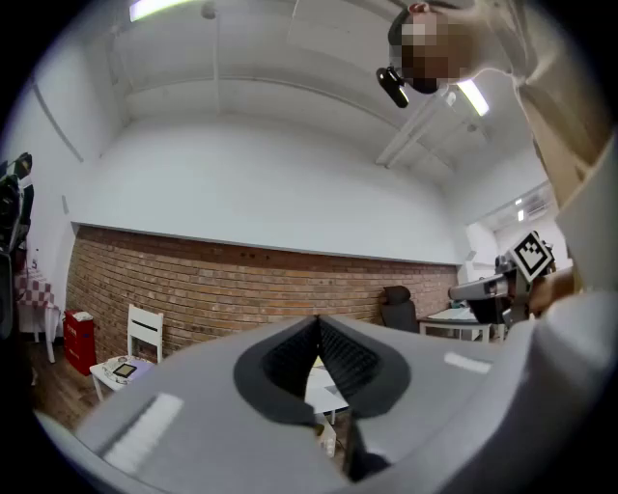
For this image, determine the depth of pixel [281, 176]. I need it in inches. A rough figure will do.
The estimated depth of pixel [281, 176] from the camera is 48 inches.
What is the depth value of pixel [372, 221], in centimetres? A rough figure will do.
Relative to the camera, pixel [372, 221] sits at a depth of 136 centimetres.
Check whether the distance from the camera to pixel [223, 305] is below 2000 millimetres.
yes
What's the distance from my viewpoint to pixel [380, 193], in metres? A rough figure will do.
The distance between the lens and pixel [380, 193] is 1.55 metres.
